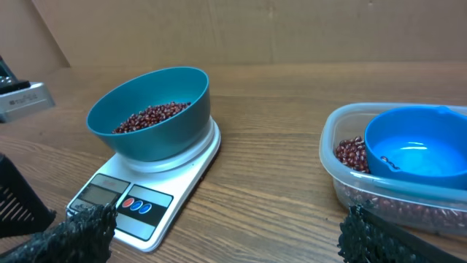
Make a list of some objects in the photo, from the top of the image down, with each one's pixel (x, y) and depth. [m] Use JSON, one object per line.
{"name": "teal bowl", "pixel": [168, 138], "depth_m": 0.273}
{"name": "blue plastic bowl", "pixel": [422, 145], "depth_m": 0.242}
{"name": "white digital kitchen scale", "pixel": [147, 197], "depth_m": 0.285}
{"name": "clear plastic container", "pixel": [430, 208], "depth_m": 0.188}

